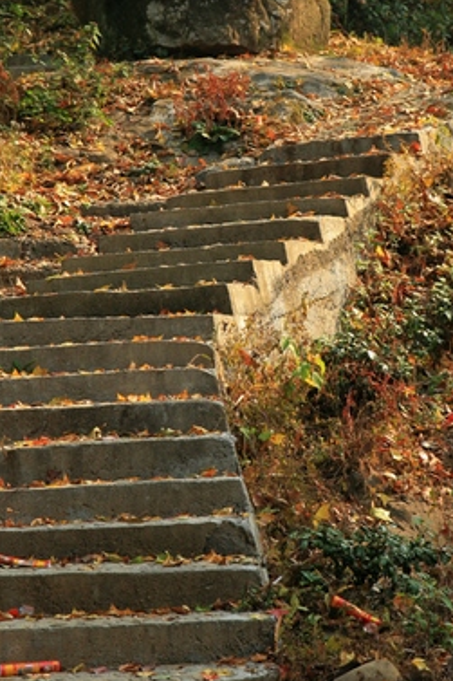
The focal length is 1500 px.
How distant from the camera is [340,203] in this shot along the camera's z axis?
9.58 metres

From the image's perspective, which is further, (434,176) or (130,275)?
(434,176)

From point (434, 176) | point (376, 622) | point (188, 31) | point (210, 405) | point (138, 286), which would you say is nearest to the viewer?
point (376, 622)

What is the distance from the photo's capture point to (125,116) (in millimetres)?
12135

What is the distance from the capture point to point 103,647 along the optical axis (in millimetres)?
5987

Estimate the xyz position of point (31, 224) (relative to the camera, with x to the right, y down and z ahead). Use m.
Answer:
(-1.31, -0.78, 10.13)

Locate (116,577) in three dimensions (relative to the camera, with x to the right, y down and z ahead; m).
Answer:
(-0.45, 0.96, 6.24)

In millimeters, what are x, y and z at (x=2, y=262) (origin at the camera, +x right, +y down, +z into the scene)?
(-1410, -491, 9499)

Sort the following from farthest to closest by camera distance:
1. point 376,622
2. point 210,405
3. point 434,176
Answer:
point 434,176, point 210,405, point 376,622

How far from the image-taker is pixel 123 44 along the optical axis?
13550 mm

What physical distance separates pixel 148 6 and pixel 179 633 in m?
8.47

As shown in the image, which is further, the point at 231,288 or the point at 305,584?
the point at 231,288

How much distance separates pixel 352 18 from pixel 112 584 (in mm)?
13005

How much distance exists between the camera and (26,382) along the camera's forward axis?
7605 millimetres

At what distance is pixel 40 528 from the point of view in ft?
21.3

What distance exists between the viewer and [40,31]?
1415 centimetres

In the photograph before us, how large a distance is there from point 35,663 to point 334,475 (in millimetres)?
2022

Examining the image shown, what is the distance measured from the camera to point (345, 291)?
9.37 m

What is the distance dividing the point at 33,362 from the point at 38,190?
303 centimetres

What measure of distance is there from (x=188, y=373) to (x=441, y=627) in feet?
6.85

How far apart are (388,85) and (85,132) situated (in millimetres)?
2683

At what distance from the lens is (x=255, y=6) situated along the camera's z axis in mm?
13471
